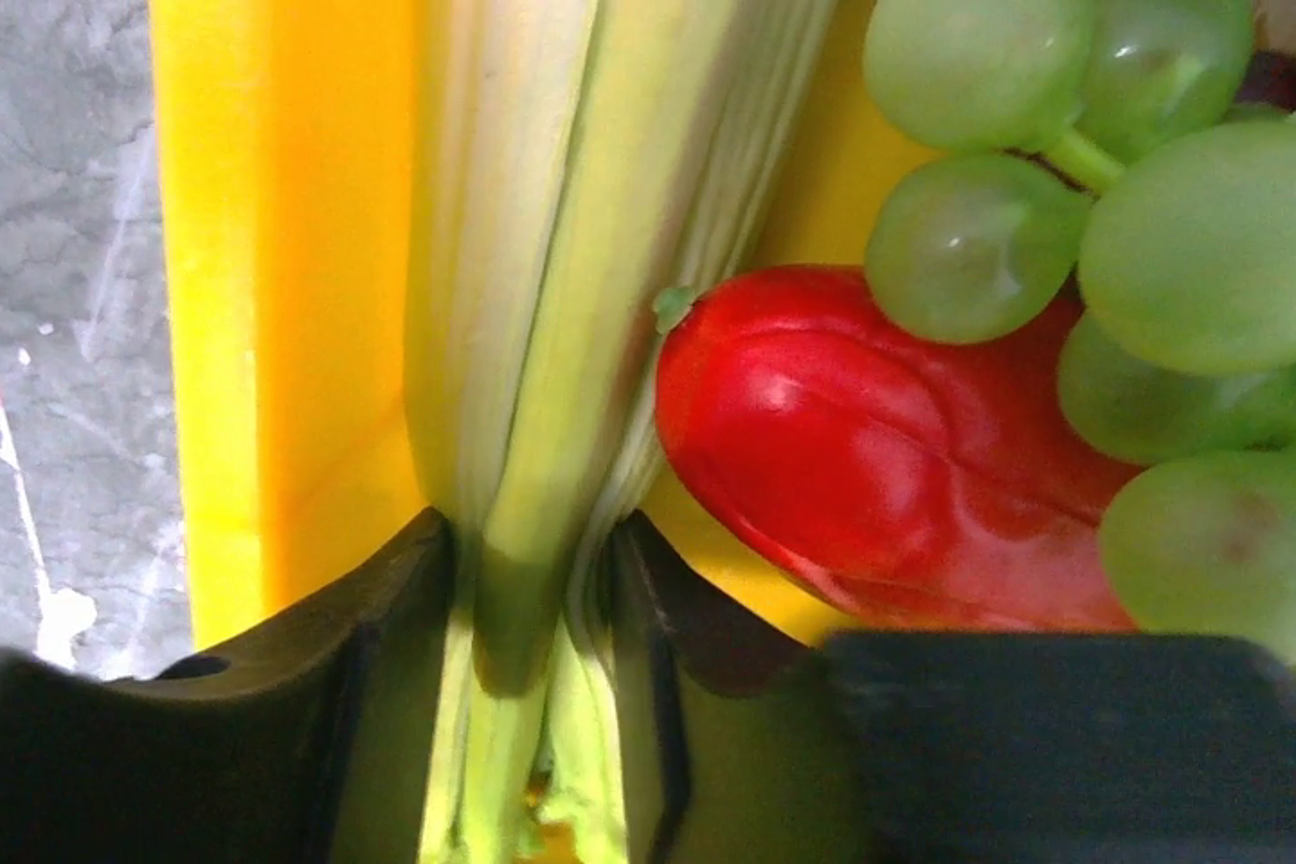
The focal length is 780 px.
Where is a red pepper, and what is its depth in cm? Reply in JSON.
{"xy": [877, 449], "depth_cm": 9.7}
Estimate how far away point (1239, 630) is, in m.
0.077
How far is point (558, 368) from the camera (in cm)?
11.0
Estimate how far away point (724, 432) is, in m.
0.103
